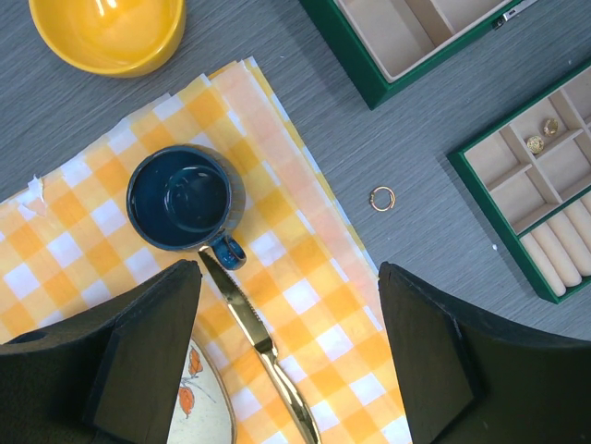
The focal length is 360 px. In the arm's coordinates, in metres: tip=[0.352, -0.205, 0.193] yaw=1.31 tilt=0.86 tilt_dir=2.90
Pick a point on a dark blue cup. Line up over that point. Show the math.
Dark blue cup: pixel (186, 191)
Spot straight below the gripper: (294, 242)
Error right in the picture ≈ -0.095 m
Error up in the picture ≈ 0.043 m
Picture right, in the arm's axes = (cos(yaw), sin(yaw)) = (cos(1.31), sin(1.31)) = (0.258, 0.966)
Picture up, in the arm's axes = (-sin(yaw), cos(yaw)) = (-0.966, 0.258)
Move = error right * picture right + error up * picture up = -0.095 * (0.258, 0.966) + 0.043 * (-0.966, 0.258) = (-0.066, -0.081) m
New position = tip + move = (0.352, -0.205) + (-0.066, -0.081) = (0.286, -0.286) m
Distance to move = sqrt((-0.066)^2 + (-0.081)^2) = 0.104 m
Already lined up (within 0.02 m)? 0.104 >= 0.02, so no
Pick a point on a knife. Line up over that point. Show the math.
Knife: pixel (251, 324)
Spot straight below the gripper: (294, 242)
Error right in the picture ≈ -0.038 m
Error up in the picture ≈ -0.073 m
Picture right, in the arm's axes = (cos(yaw), sin(yaw)) = (cos(1.31), sin(1.31)) = (0.258, 0.966)
Picture up, in the arm's axes = (-sin(yaw), cos(yaw)) = (-0.966, 0.258)
Move = error right * picture right + error up * picture up = -0.038 * (0.258, 0.966) + (-0.073) * (-0.966, 0.258) = (0.061, -0.056) m
New position = tip + move = (0.352, -0.205) + (0.061, -0.056) = (0.413, -0.261) m
Distance to move = sqrt(0.061^2 + (-0.056)^2) = 0.083 m
Already lined up (within 0.02 m)? 0.083 >= 0.02, so no
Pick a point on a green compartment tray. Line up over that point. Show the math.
Green compartment tray: pixel (534, 196)
Spot straight below the gripper: (294, 242)
Error right in the picture ≈ 0.209 m
Error up in the picture ≈ 0.040 m
Picture right, in the arm's axes = (cos(yaw), sin(yaw)) = (cos(1.31), sin(1.31)) = (0.258, 0.966)
Picture up, in the arm's axes = (-sin(yaw), cos(yaw)) = (-0.966, 0.258)
Move = error right * picture right + error up * picture up = 0.209 * (0.258, 0.966) + 0.040 * (-0.966, 0.258) = (0.015, 0.212) m
New position = tip + move = (0.352, -0.205) + (0.015, 0.212) = (0.367, 0.007) m
Distance to move = sqrt(0.015^2 + 0.212^2) = 0.213 m
Already lined up (within 0.02 m)? 0.213 >= 0.02, so no
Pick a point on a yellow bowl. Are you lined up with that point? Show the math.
Yellow bowl: pixel (105, 37)
Spot straight below the gripper: (294, 242)
Error right in the picture ≈ -0.156 m
Error up in the picture ≈ 0.170 m
Picture right, in the arm's axes = (cos(yaw), sin(yaw)) = (cos(1.31), sin(1.31)) = (0.258, 0.966)
Picture up, in the arm's axes = (-sin(yaw), cos(yaw)) = (-0.966, 0.258)
Move = error right * picture right + error up * picture up = -0.156 * (0.258, 0.966) + 0.170 * (-0.966, 0.258) = (-0.204, -0.107) m
New position = tip + move = (0.352, -0.205) + (-0.204, -0.107) = (0.148, -0.312) m
Distance to move = sqrt((-0.204)^2 + (-0.107)^2) = 0.230 m
Lined up (within 0.02 m)? 0.230 >= 0.02, so no
